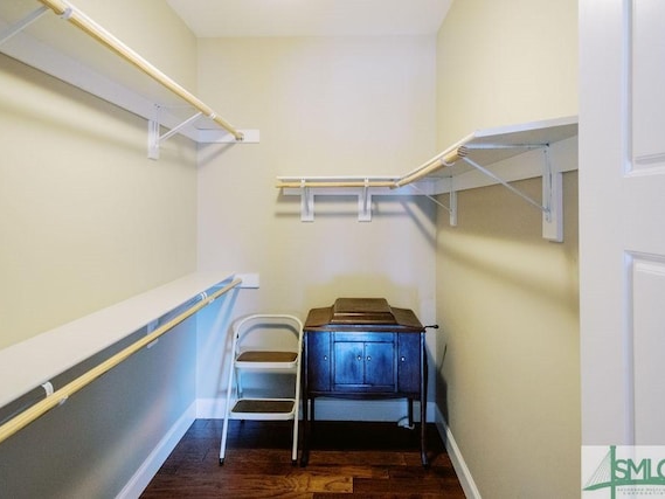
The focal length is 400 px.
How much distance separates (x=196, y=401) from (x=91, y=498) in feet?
3.47

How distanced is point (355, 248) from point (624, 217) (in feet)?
6.20

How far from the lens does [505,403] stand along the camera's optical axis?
1455 millimetres

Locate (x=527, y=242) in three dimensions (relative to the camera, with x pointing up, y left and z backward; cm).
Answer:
(2, -63, -127)

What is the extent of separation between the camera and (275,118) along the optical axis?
2.49m

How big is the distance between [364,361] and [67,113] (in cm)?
168

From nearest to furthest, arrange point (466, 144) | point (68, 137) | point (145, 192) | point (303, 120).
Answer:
point (466, 144), point (68, 137), point (145, 192), point (303, 120)

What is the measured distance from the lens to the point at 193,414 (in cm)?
253

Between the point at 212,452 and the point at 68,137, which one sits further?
the point at 212,452

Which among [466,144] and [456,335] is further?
[456,335]

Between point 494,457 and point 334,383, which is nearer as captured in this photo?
point 494,457

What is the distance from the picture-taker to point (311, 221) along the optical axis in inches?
98.8

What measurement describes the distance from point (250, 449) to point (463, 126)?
2.06m

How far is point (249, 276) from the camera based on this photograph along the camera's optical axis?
8.27 feet

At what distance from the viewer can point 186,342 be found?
2422mm

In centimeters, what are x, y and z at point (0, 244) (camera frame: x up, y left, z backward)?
(1, 91, -110)

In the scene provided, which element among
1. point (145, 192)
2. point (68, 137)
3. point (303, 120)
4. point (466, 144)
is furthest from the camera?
point (303, 120)

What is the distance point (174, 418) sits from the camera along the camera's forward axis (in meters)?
2.28

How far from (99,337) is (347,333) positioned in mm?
1226

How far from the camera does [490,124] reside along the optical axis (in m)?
1.57

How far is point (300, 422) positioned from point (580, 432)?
1797mm

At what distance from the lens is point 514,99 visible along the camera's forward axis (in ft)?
4.43

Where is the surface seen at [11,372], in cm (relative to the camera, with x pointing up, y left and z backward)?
(-29, 75, -93)
